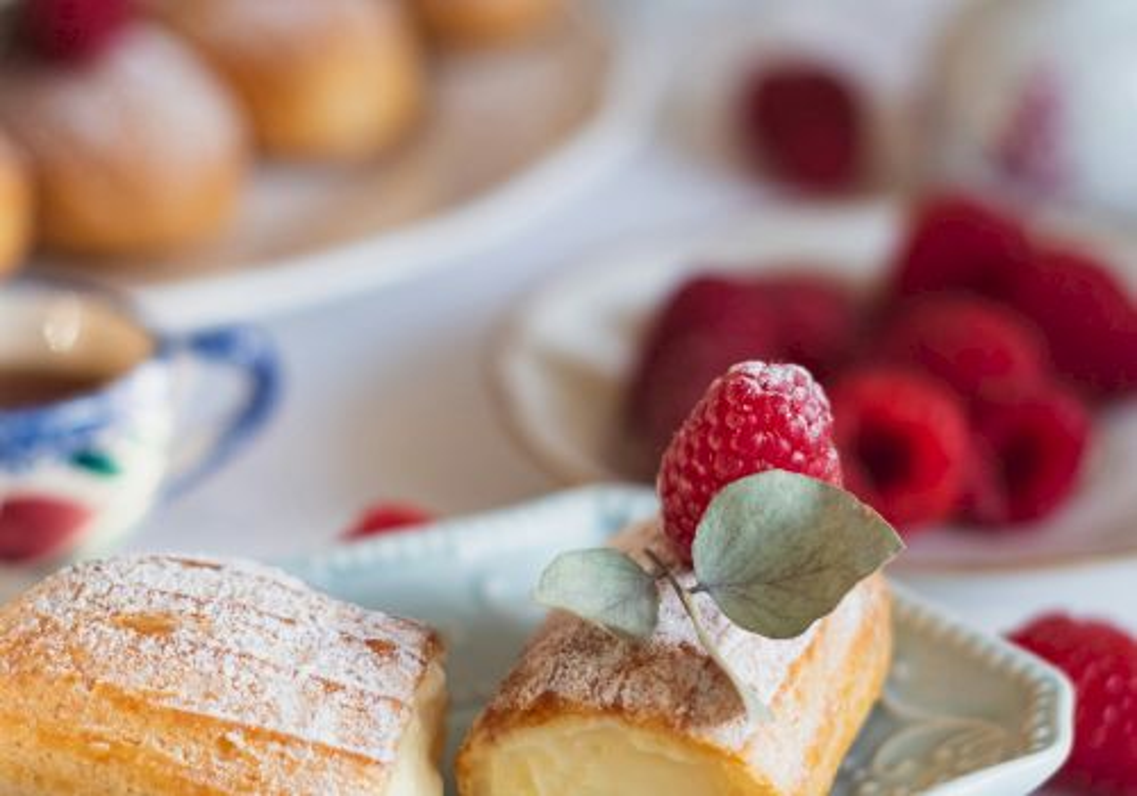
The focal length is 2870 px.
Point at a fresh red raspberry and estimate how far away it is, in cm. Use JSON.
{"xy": [744, 440], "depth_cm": 36.1}
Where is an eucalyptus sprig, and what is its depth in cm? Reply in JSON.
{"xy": [737, 567], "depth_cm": 35.5}
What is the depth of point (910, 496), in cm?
47.9
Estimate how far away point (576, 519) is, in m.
0.43
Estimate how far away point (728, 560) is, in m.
0.36
